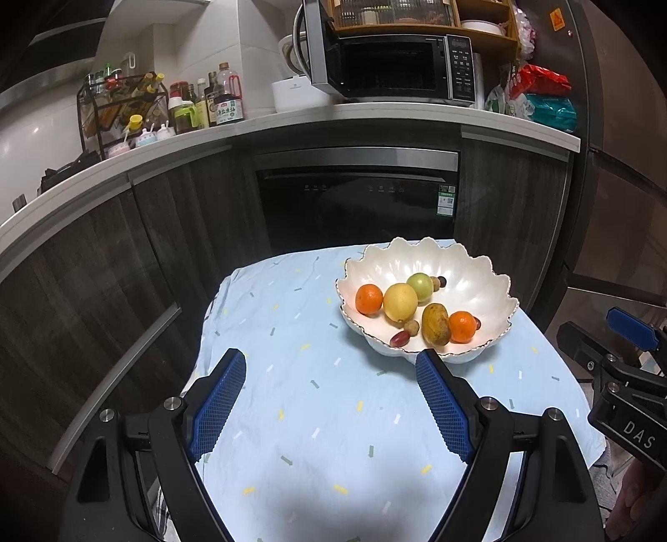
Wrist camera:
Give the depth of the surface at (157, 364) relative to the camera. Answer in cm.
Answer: 51.0 centimeters
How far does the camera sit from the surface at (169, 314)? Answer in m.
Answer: 0.548 meters
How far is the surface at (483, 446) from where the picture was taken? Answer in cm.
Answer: 5.1 centimeters
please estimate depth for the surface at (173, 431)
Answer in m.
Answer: 0.056 meters
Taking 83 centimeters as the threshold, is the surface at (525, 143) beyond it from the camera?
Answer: no
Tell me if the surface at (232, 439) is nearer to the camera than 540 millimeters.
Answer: yes
